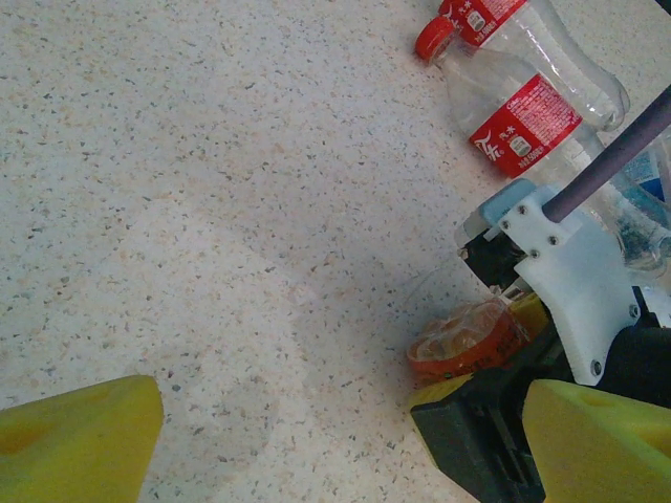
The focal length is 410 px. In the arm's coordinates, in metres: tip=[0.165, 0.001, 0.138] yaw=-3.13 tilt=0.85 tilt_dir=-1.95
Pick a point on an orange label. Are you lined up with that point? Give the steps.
Orange label: at (537, 119)
Where the gripper would land, going straight down: (239, 386)
Offset right in the picture ≈ 0.177 m
Offset up in the picture ≈ 0.172 m
Picture right, in the arm's axes = (cos(yaw), sin(yaw)) = (cos(-3.13), sin(-3.13)) = (-1.000, -0.012)
Picture up, in the arm's axes = (-sin(yaw), cos(yaw)) = (0.012, -1.000)
Move = offset right · picture right + offset up · picture up = 0.177 · (-1.000, -0.012) + 0.172 · (0.012, -1.000) = (-0.175, -0.174) m
Goal = tip + move = (0.165, 0.001) + (-0.175, -0.174) = (-0.010, -0.173) m
Distance to move = √((-0.175)² + (-0.174)²) = 0.247 m
Lined up (within 0.02 m)? 0.247 ≥ 0.02, so no
